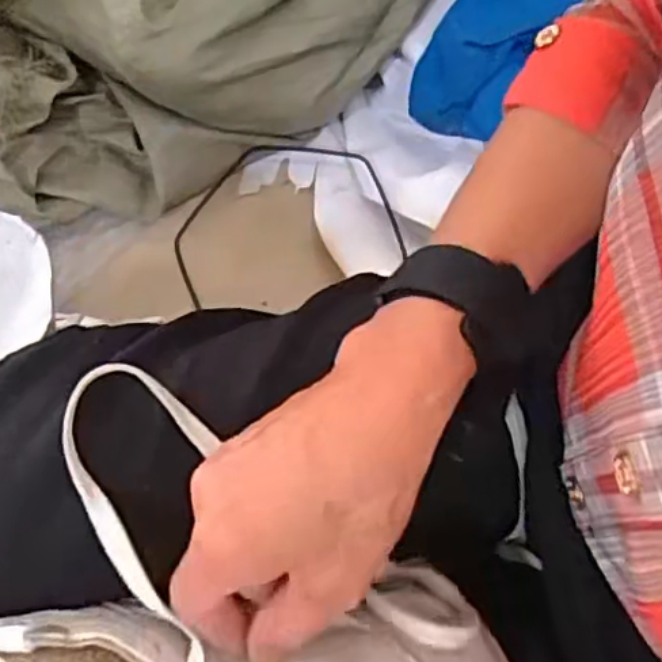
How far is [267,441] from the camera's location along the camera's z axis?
0.287 meters

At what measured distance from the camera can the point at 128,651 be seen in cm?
31.2

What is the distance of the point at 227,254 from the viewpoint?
0.861 meters

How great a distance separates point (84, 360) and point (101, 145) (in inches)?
22.71

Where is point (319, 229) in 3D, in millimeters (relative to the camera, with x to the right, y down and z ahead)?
(-13, -118, 856)

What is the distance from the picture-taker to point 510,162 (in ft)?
1.010

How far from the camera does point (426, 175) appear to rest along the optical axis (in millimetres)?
811

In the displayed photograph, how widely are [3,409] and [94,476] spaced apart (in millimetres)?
49

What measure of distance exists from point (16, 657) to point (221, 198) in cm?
62.3

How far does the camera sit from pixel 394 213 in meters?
0.815

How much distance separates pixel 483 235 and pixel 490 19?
0.534m

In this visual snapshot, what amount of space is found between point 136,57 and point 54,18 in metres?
0.180

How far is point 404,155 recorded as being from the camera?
0.858m

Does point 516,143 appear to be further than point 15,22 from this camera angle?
No

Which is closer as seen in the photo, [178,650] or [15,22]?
[178,650]

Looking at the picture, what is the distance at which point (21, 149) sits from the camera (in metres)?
0.816

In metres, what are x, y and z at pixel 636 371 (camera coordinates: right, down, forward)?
(0.091, 0.009, 0.239)

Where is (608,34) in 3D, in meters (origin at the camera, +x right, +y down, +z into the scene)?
(0.115, -0.123, 0.302)

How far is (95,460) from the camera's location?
0.314 meters

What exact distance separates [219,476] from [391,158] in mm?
623
